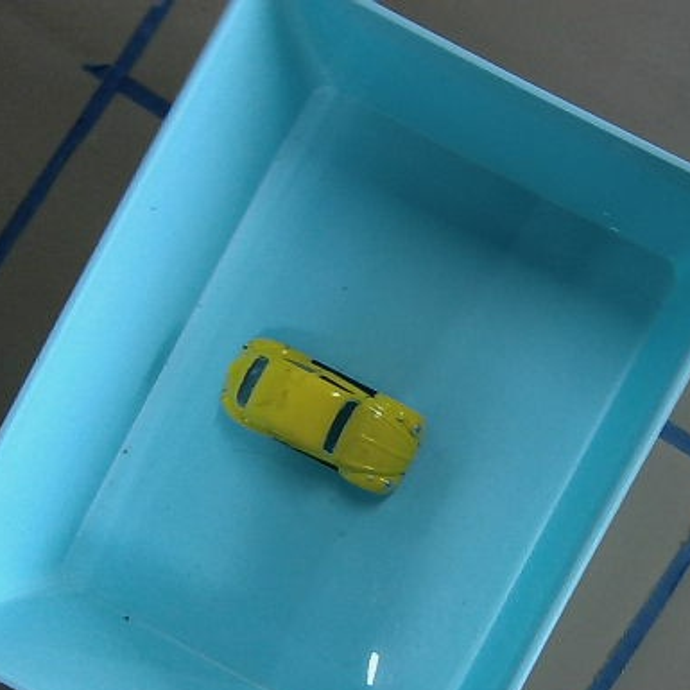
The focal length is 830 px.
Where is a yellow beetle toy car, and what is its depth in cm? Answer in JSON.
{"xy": [323, 418], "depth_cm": 41.1}
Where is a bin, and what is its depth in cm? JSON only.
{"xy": [592, 431], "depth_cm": 43.4}
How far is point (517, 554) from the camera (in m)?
0.437
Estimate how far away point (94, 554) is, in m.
0.449
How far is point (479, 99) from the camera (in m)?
0.384
